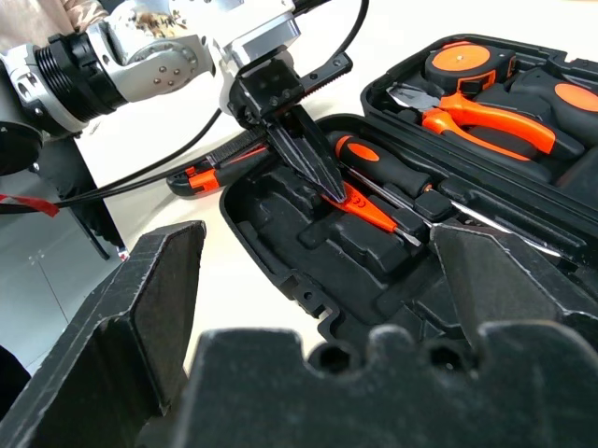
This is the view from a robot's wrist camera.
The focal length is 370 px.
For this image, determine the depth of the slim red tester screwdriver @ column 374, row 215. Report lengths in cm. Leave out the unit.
23.3

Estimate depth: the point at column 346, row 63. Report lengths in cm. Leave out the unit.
23.1

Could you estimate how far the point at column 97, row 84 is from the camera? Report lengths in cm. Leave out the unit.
25.2

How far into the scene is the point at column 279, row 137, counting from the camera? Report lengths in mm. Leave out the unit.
246

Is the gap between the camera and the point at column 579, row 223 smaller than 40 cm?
Yep

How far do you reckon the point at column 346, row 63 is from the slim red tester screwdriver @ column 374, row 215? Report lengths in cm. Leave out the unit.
9.6

